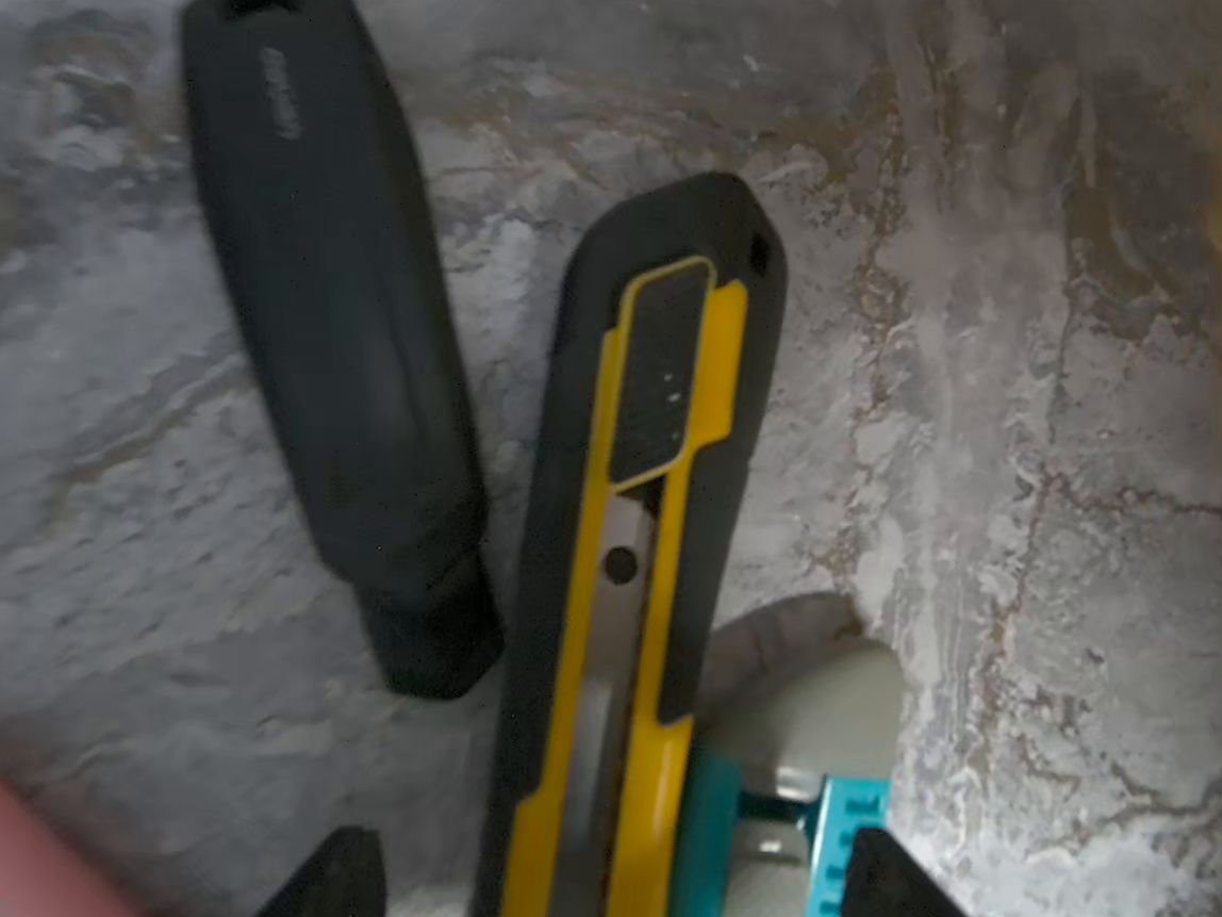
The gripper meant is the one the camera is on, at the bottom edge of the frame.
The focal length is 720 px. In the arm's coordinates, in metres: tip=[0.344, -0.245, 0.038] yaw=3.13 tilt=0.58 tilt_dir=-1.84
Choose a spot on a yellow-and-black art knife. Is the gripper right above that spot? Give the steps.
Yellow-and-black art knife: pixel (638, 484)
Where the gripper would land: (609, 850)
Gap right in the image ~ 0.003 m
Gap up in the image ~ 0.050 m
Image right, in the arm's axes = (cos(yaw), sin(yaw)) = (cos(3.13), sin(3.13)) = (-1.000, 0.012)
Image up, in the arm's axes = (-sin(yaw), cos(yaw)) = (-0.012, -1.000)
Move = gap right * image right + gap up * image up = 0.003 * (-1.000, 0.012) + 0.050 * (-0.012, -1.000) = (-0.004, -0.050) m
Target = tip + move = (0.344, -0.245) + (-0.004, -0.050) = (0.340, -0.295) m
Length of the move = sqrt((-0.004)**2 + (-0.050)**2) = 0.050 m
Lined up (within 0.02 m)? 0.050 >= 0.02, so no
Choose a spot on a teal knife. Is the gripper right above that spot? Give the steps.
Teal knife: pixel (771, 913)
Where the gripper would land: (609, 850)
Gap right in the image ~ 0.025 m
Gap up in the image ~ -0.011 m
Image right, in the arm's axes = (cos(yaw), sin(yaw)) = (cos(3.13), sin(3.13)) = (-1.000, 0.012)
Image up, in the arm's axes = (-sin(yaw), cos(yaw)) = (-0.012, -1.000)
Move = gap right * image right + gap up * image up = 0.025 * (-1.000, 0.012) + (-0.011) * (-0.012, -1.000) = (-0.025, 0.011) m
Target = tip + move = (0.344, -0.245) + (-0.025, 0.011) = (0.319, -0.234) m
Length of the move = sqrt((-0.025)**2 + 0.011**2) = 0.027 m
Lined up (within 0.02 m)? 0.027 >= 0.02, so no
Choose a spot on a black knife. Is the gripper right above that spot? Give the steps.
Black knife: pixel (326, 305)
Where the gripper would land: (609, 850)
Gap right in the image ~ -0.042 m
Gap up in the image ~ 0.074 m
Image right, in the arm's axes = (cos(yaw), sin(yaw)) = (cos(3.13), sin(3.13)) = (-1.000, 0.012)
Image up, in the arm's axes = (-sin(yaw), cos(yaw)) = (-0.012, -1.000)
Move = gap right * image right + gap up * image up = -0.042 * (-1.000, 0.012) + 0.074 * (-0.012, -1.000) = (0.041, -0.075) m
Target = tip + move = (0.344, -0.245) + (0.041, -0.075) = (0.385, -0.320) m
Length of the move = sqrt(0.041**2 + (-0.075)**2) = 0.085 m
Lined up (within 0.02 m)? 0.085 >= 0.02, so no
